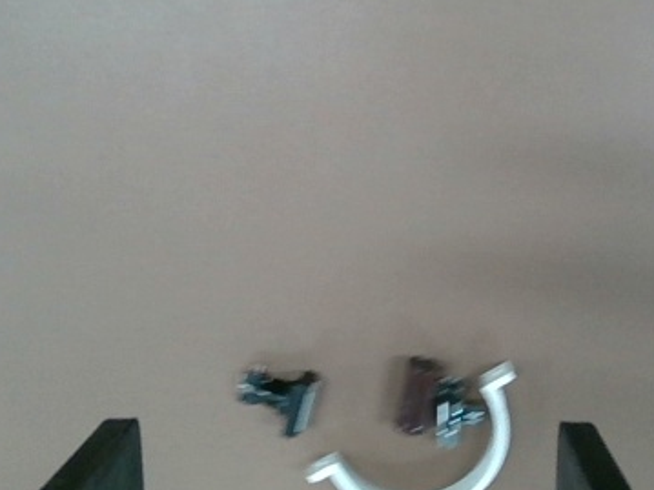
Prompt: Estimate the real-world distance between the spot at x=71, y=463 and the spot at x=195, y=199. (in centimeters)
Response: 47.0

Prompt: distance camera the spot at x=71, y=463
(in centimeters)
Response: 14.1

Prompt: what depth is the spot at x=164, y=248 at
(in centimeters)
Response: 61.3

Prompt: Check whether the distance from the camera to the spot at x=554, y=68 is below 20 cm. Reply YES or NO.
Response: NO.

Prompt: distance from camera to the spot at x=394, y=101? (in centimeters)
Response: 56.3

